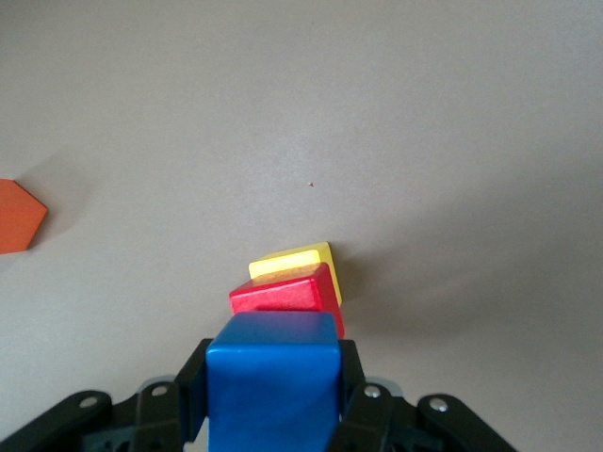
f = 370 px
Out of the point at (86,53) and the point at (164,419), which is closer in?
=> The point at (164,419).
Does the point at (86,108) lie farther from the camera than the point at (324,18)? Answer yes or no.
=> Yes.
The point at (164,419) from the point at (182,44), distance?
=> About 28.7 centimetres.
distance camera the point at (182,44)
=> About 29.5 centimetres.
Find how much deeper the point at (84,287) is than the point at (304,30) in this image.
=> About 5.7 centimetres.
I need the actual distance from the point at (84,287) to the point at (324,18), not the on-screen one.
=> About 31.0 centimetres.
